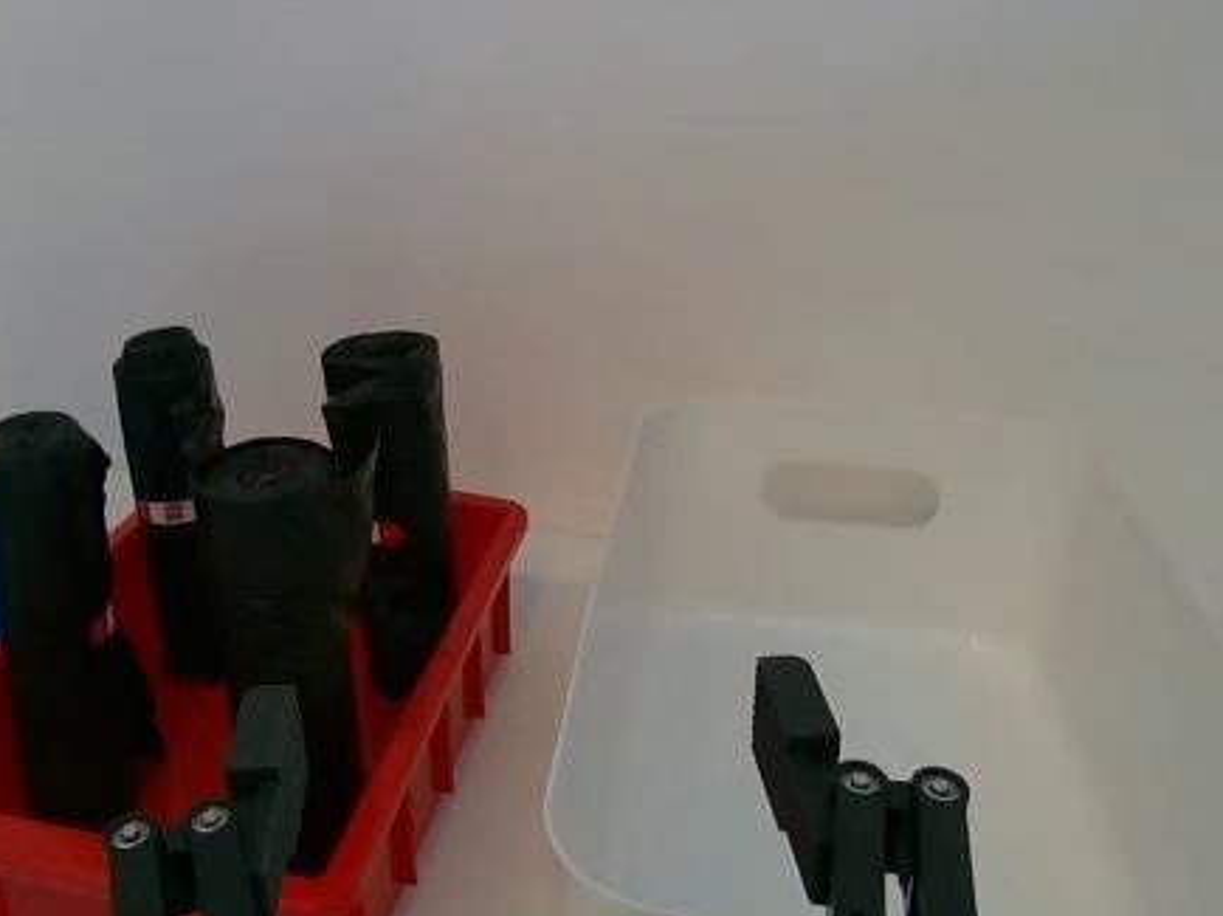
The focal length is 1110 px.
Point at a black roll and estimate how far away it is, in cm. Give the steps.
Location: (85, 711)
Opposite edges: (1, 630), (112, 611)
Size in pixels = sqrt((112 - 1)^2 + (630 - 611)^2) = 113 px
Real size: about 3.7 cm
Distance = focal length * real size / size in pixels = 1110 * 3.7 / 113 = 36.3 cm
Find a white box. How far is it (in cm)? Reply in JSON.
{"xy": [979, 598], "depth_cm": 51.1}
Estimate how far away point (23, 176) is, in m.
0.641
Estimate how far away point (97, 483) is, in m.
0.377
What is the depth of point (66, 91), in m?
0.613
